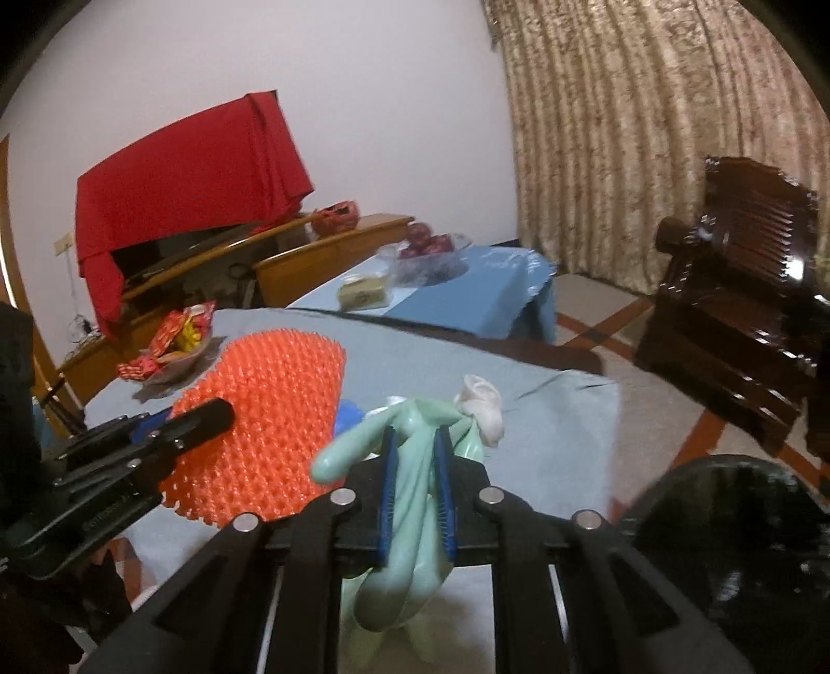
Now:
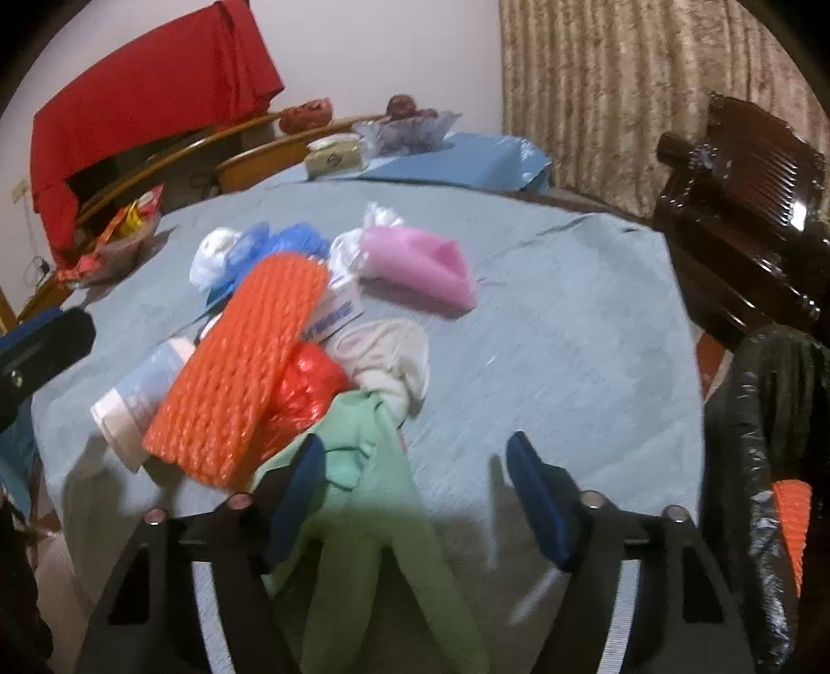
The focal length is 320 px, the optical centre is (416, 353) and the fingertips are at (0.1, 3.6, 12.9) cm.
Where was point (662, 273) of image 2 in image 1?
[600, 433]
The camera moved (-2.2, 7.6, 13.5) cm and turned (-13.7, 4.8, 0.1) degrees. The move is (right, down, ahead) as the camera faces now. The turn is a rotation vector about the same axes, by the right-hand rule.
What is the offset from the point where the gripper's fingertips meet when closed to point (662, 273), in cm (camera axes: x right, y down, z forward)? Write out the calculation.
In image 1: (600, 433)
Lens distortion: too large to triangulate
Depth by eye ≈ 20.4 cm
Right of the camera ≈ 20.9 cm
Down from the camera ≈ -6.8 cm
Offset = (right, down, depth) - fingertips = (20.9, -6.8, 20.4) - (0.1, 3.6, 12.9) = (20.8, -10.4, 7.5) cm
If I closed now, would that point be between the fingertips? no
